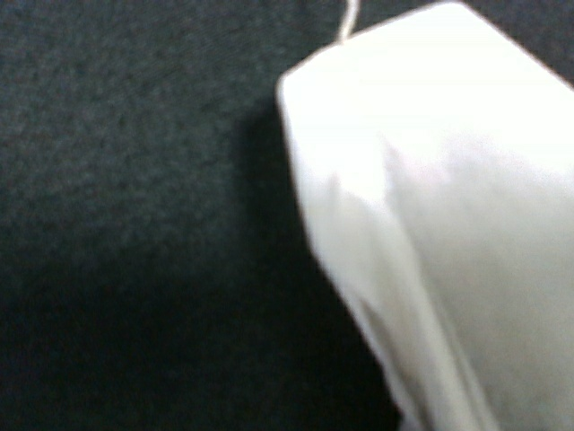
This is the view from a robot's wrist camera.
Query: Depth reading at the surface at (x=15, y=218), in m?
Result: The range from the camera to the surface at (x=15, y=218) is 0.066 meters.
Query: What's the z-distance of the surface at (x=165, y=241) from the camera, in m?
Result: The surface at (x=165, y=241) appears at a camera distance of 0.066 meters.
Query: camera to the surface at (x=338, y=119) distance pls
Give it in m.
Result: The surface at (x=338, y=119) sits 0.053 meters from the camera.
Query: Between the surface at (x=165, y=241) and the surface at (x=15, y=218), what's the distance, in m?
Result: The direct distance between the surface at (x=165, y=241) and the surface at (x=15, y=218) works out to 0.018 meters.
Query: Is the surface at (x=484, y=338) out past 0.1 meters from the camera? Write 1 for yes and 0 for no.
Result: 0
Query: What depth would a depth sensor at the camera report for the surface at (x=244, y=174), in m?
Result: The surface at (x=244, y=174) lies at roughly 0.066 meters from the camera.
